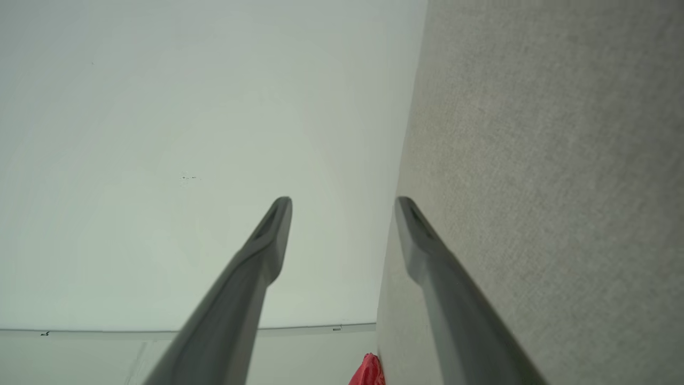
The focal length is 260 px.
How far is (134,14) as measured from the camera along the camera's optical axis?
482 mm

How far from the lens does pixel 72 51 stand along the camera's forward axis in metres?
0.493

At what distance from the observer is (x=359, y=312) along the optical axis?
3.361 feet

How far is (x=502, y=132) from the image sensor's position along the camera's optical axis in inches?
7.28

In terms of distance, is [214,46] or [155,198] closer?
[214,46]

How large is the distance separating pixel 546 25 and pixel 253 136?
1.934 ft

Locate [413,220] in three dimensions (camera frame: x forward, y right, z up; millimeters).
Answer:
(92, 26, -11)

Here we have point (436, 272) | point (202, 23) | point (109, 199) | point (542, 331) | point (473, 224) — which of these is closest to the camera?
point (436, 272)

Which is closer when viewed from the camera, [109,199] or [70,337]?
[109,199]

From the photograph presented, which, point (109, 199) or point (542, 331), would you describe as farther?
point (109, 199)

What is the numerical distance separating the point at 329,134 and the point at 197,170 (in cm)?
35.2

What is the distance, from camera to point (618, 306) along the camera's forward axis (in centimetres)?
11.4

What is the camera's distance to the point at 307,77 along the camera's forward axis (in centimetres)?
56.7

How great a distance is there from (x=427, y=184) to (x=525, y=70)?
17.0 centimetres

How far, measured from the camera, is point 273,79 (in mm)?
567

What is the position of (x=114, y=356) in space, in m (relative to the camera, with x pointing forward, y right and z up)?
(0.773, -0.717, -0.529)

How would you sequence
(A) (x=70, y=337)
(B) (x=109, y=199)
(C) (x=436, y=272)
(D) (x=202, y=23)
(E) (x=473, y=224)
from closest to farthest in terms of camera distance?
(C) (x=436, y=272)
(E) (x=473, y=224)
(D) (x=202, y=23)
(B) (x=109, y=199)
(A) (x=70, y=337)

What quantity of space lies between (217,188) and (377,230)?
0.472m

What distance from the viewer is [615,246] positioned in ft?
0.376

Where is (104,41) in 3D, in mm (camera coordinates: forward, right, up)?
(492, -474, 297)

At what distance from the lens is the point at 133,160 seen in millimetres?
629

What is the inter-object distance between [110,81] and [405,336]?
76.8cm

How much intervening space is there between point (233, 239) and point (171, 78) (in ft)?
1.499
